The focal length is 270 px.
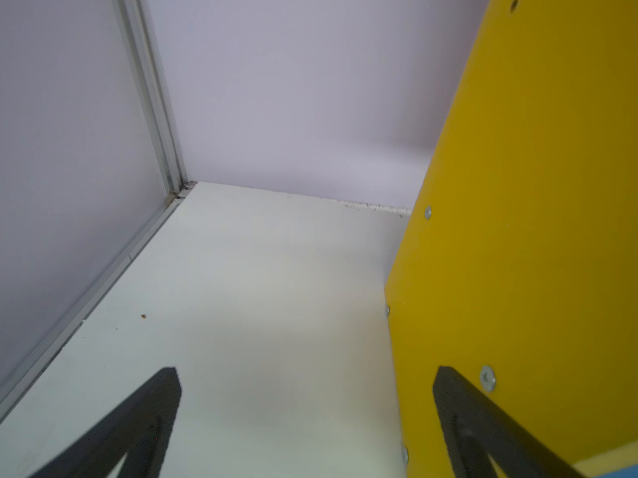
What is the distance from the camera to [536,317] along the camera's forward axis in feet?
0.387

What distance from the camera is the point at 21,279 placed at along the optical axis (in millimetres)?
255

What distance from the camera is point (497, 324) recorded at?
14.0cm

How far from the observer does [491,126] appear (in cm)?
16.2

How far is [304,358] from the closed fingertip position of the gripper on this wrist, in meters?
0.187

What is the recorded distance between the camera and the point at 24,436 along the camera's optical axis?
0.669 ft

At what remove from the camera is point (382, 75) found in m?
0.376

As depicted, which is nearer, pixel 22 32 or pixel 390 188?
pixel 22 32

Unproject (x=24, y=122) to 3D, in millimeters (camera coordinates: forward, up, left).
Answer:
(240, 107, 287)

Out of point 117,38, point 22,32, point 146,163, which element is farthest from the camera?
point 146,163

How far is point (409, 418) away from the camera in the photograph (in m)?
0.223

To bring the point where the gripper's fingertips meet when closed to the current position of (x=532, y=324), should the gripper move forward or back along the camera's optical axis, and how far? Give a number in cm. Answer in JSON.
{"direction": "forward", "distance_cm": 2.3}

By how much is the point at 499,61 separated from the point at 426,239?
12.4 cm

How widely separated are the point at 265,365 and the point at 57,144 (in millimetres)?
318

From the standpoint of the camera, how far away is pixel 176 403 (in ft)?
0.313

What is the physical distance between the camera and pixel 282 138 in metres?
0.446

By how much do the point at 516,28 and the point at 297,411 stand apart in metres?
0.296

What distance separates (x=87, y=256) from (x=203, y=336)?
20.7cm

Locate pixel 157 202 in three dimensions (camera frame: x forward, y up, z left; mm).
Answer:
(459, 61, 289)

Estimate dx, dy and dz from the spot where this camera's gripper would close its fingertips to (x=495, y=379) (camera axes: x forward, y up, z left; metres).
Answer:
(0.039, -0.016, -0.090)

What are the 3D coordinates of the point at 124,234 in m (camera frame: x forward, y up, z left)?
(0.397, 0.007, 0.303)

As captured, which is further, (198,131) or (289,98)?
(198,131)

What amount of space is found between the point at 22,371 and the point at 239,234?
0.830 feet

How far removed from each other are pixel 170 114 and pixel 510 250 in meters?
0.493

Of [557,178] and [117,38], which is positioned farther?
[117,38]

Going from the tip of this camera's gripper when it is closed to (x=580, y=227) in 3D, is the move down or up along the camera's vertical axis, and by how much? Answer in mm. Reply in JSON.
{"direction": "up", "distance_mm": 52}

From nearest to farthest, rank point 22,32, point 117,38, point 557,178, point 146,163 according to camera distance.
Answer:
point 557,178 < point 22,32 < point 117,38 < point 146,163
